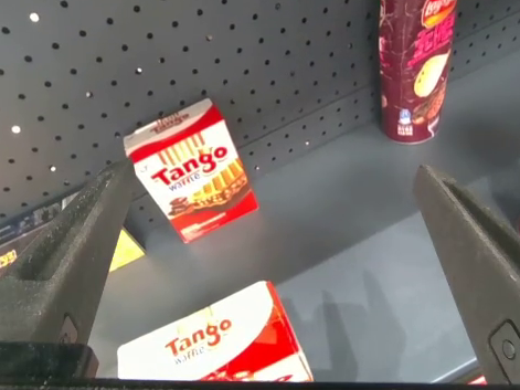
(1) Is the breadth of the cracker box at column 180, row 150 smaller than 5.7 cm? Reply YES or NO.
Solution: NO
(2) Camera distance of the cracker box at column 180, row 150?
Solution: About 33.5 cm from the camera.
